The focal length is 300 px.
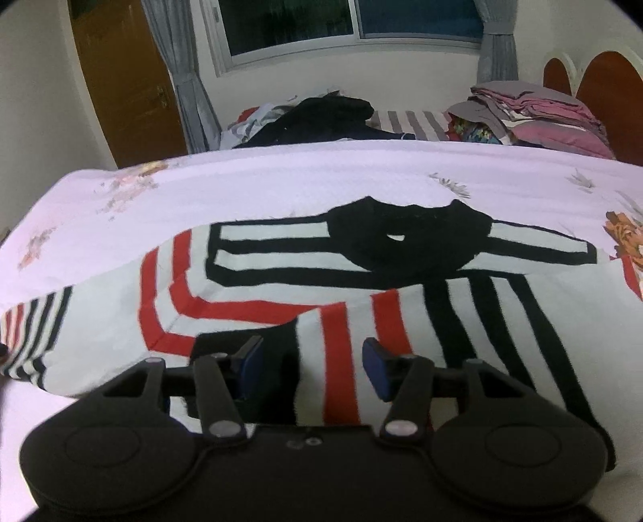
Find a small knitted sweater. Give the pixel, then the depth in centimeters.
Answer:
(361,281), 22.6 centimeters

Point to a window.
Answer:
[349, 24]

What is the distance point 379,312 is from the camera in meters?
0.19

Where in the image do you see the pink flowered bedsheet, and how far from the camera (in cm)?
(281, 180), 37.2 cm

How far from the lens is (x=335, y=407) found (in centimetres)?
14.8

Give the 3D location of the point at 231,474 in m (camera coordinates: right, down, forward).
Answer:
(-0.015, 0.036, 0.043)

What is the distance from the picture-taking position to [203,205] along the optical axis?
36.3cm

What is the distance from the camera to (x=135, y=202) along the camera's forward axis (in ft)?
1.38

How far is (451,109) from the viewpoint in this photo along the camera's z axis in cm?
108.5

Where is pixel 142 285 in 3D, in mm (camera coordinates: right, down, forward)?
(-168, 13, 258)

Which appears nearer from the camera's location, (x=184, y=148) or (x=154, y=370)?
(x=154, y=370)

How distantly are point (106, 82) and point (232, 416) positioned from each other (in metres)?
2.53

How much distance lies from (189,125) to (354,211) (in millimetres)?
1781

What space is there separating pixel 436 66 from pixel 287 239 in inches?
65.92

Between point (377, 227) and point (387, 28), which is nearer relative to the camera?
point (377, 227)

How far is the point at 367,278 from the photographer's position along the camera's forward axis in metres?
0.23

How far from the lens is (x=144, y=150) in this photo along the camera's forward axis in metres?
1.86

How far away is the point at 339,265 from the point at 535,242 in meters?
0.18

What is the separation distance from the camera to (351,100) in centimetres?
113.8

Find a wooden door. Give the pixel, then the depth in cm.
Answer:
[128, 80], 147.8 cm

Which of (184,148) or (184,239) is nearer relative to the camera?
(184,239)
